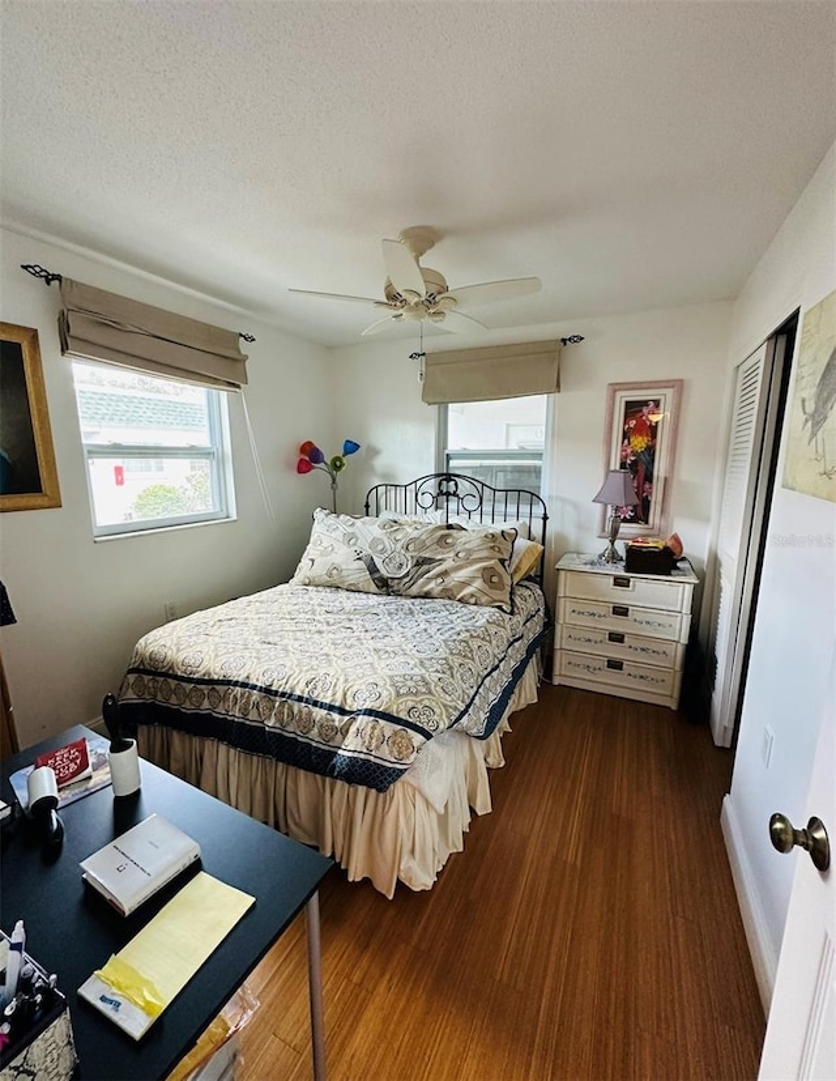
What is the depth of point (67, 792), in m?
1.18
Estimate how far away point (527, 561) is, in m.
2.86
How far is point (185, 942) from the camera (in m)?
0.81
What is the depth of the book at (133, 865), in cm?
91.8
